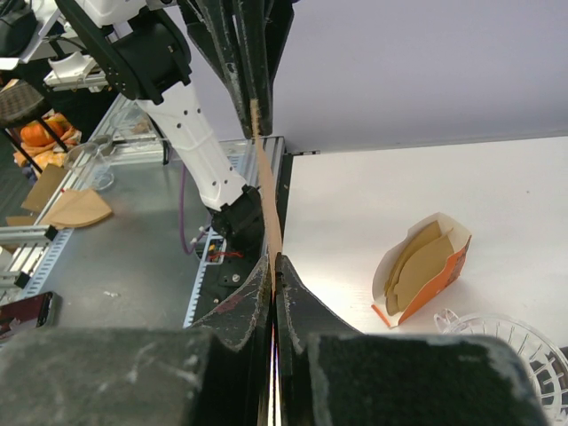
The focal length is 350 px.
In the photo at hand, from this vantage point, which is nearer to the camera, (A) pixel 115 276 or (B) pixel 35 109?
(A) pixel 115 276

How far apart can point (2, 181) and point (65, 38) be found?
2.309 m

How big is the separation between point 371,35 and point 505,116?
0.357m

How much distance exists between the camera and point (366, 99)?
75.7 cm

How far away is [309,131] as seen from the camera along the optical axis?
0.842 metres

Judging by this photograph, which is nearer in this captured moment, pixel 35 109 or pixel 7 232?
pixel 7 232

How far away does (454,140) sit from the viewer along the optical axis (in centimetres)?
79.9

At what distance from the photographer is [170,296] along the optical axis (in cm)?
63.8

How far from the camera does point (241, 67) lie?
0.421 feet

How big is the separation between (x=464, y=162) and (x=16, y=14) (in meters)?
0.853

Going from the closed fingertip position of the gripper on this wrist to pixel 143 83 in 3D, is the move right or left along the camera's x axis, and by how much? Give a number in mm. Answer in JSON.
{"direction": "left", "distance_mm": 161}

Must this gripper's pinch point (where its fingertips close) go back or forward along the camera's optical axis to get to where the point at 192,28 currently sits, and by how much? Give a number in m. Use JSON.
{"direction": "forward", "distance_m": 0.019}

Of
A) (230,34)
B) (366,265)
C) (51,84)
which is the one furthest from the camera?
(51,84)

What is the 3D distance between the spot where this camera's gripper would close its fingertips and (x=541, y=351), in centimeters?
29.0

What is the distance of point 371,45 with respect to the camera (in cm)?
66.6

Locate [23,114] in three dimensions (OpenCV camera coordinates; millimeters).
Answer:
(-1165, -452, 1538)

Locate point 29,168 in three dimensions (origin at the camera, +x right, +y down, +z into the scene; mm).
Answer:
(-1630, -306, 2205)

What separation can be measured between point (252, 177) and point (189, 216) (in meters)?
0.164

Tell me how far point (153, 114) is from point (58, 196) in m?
0.605

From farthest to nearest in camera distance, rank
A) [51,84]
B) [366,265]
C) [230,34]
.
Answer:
[51,84]
[366,265]
[230,34]

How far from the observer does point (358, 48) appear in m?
0.673

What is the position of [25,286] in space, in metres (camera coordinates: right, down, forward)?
(-0.538, 0.146, 0.715)

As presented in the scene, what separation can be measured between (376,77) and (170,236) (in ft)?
1.776

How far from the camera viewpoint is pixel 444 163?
28.24 inches

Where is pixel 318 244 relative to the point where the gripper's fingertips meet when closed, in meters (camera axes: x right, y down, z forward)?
(0.068, 0.033, 0.505)

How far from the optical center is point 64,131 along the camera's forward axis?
2.254m

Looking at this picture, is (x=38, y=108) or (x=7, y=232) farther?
(x=38, y=108)
